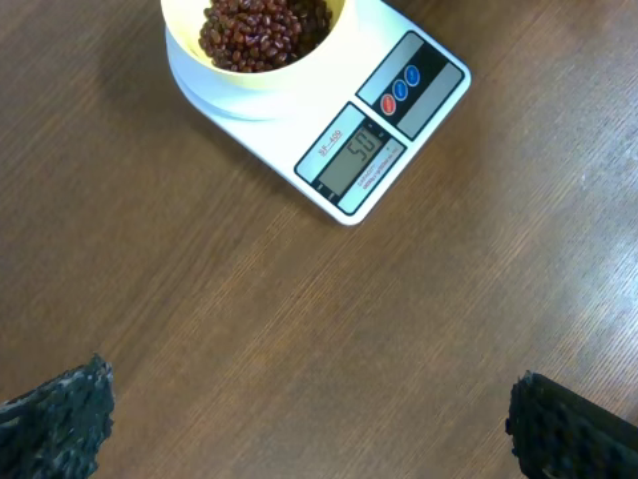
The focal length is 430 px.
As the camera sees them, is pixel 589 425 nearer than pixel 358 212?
Yes

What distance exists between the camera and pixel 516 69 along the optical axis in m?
0.341

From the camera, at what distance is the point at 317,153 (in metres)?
0.317

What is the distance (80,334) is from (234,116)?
0.204 meters

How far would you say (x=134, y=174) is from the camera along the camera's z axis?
34.5cm

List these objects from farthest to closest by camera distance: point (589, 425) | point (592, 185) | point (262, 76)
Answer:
1. point (592, 185)
2. point (262, 76)
3. point (589, 425)

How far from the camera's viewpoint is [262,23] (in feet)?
0.973

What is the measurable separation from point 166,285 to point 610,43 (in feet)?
1.304

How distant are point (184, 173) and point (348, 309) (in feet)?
0.549

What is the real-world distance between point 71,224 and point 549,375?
381 millimetres

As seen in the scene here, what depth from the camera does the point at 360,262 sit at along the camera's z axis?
1.069ft

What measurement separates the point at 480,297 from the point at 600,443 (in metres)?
0.259

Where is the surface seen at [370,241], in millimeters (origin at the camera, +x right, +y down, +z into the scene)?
(39, 1, 328)

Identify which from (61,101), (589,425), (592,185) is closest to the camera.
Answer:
(589,425)

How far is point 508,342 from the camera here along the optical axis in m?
0.313

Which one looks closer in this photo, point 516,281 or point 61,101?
point 516,281

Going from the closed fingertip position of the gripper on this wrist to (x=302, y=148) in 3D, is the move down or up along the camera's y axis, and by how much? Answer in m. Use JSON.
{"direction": "up", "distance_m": 0.101}

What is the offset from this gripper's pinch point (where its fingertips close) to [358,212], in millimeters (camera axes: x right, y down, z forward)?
(30, -54, 220)

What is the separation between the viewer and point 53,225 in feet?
1.123

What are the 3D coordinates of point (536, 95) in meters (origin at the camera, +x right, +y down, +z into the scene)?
(0.171, -0.113, 0.337)

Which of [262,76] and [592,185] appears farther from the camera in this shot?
[592,185]

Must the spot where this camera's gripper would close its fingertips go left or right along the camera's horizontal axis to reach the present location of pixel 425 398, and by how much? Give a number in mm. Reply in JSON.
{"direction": "right", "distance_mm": 78}

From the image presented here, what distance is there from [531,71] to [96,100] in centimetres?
35.3

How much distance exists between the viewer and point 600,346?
309mm

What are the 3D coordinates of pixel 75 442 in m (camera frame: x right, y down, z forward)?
(-0.047, 0.039, 0.081)

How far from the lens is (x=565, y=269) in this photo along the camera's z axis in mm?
318

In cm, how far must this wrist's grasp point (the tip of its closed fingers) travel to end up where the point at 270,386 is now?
23.6
